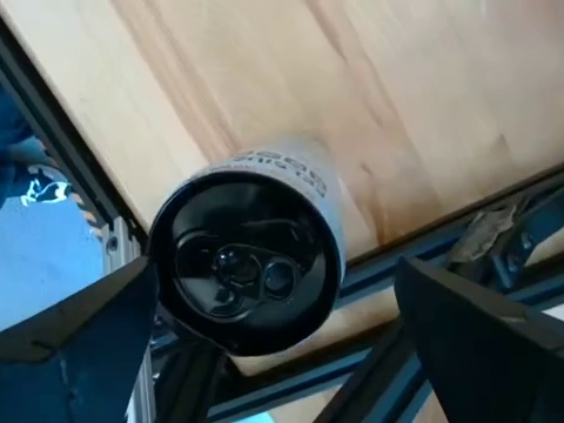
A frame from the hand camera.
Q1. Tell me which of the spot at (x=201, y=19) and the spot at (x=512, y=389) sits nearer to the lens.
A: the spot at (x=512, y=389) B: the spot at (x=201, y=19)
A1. A

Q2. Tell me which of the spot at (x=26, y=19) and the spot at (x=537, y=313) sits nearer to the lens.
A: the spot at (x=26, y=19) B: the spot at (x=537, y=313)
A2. B

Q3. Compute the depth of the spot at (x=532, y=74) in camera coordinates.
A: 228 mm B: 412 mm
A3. A

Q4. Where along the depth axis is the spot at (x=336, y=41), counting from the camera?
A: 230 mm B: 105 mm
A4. A

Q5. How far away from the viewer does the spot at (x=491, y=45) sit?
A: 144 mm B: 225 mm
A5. B

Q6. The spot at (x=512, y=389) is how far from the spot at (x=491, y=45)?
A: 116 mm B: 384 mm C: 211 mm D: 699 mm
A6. C

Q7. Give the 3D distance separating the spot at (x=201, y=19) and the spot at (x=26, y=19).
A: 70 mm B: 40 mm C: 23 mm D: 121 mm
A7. D

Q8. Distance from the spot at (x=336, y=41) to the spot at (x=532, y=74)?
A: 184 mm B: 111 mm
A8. B

